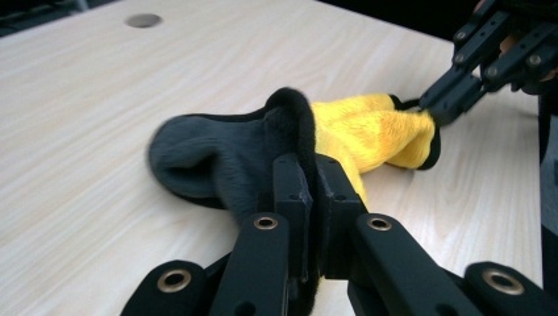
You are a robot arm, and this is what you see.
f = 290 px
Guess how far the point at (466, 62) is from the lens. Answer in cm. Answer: 21.2 cm.
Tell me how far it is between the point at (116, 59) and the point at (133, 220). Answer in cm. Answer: 23.1 cm.
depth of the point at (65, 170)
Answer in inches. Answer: 9.1 in.
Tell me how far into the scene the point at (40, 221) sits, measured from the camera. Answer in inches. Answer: 7.9 in.
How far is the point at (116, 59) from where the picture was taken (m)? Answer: 0.341 m.
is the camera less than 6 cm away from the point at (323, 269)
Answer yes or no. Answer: No.
